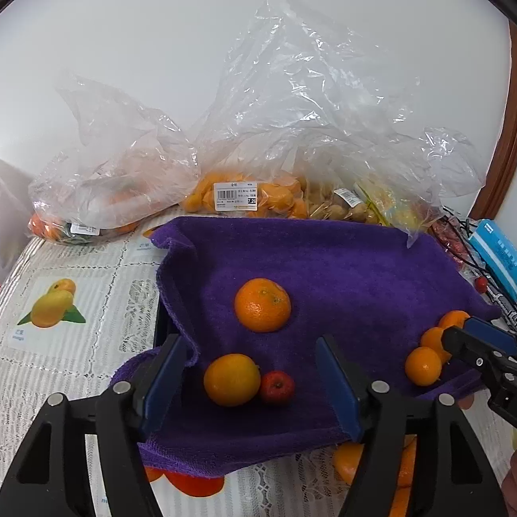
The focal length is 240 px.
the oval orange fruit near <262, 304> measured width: 1.7in
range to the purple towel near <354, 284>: 9.4in
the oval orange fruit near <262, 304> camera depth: 6.8in
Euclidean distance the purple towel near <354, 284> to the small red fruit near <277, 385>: 5.8in
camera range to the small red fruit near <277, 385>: 5.5in
